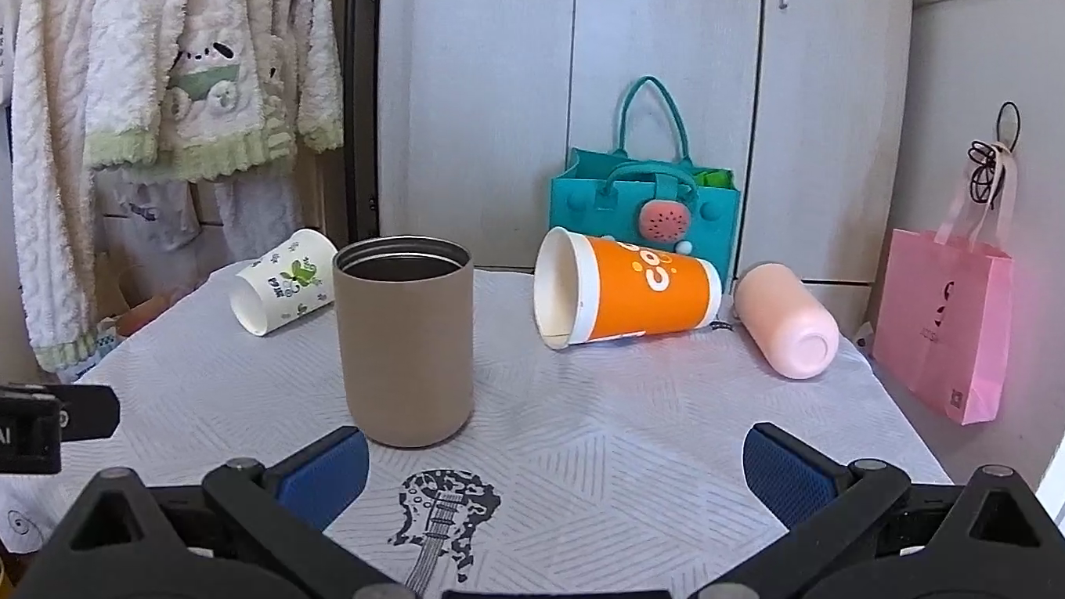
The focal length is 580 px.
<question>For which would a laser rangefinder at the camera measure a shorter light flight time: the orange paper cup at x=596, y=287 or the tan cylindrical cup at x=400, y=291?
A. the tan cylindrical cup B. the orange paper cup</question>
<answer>A</answer>
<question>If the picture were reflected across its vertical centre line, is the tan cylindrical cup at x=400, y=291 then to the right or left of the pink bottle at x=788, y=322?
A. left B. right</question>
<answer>B</answer>
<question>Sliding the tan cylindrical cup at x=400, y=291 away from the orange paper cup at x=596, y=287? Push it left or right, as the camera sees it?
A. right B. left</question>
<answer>B</answer>
